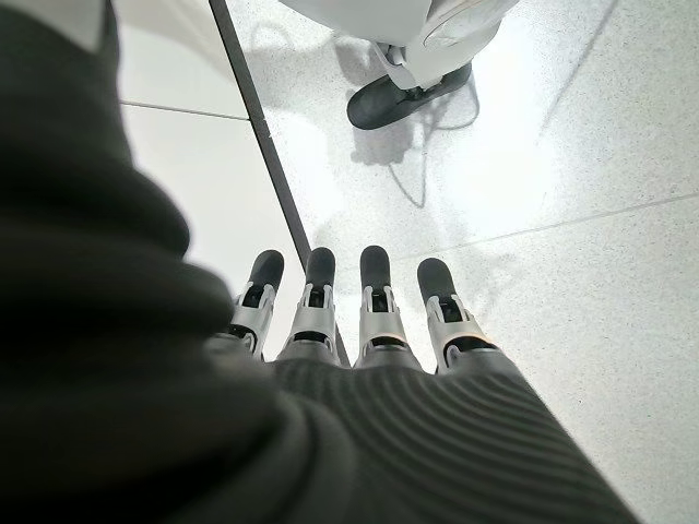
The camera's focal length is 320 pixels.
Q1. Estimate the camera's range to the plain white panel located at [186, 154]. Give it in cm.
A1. Approximately 39.0cm.

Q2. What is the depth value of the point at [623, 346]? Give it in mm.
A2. Its depth is about 489mm.

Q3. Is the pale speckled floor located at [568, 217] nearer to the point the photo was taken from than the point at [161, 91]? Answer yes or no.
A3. No.

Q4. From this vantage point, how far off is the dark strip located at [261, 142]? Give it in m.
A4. It's 0.540m away.

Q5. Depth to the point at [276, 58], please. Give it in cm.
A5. That's 55.8cm.

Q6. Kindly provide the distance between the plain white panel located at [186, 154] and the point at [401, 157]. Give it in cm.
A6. Just about 33.0cm.

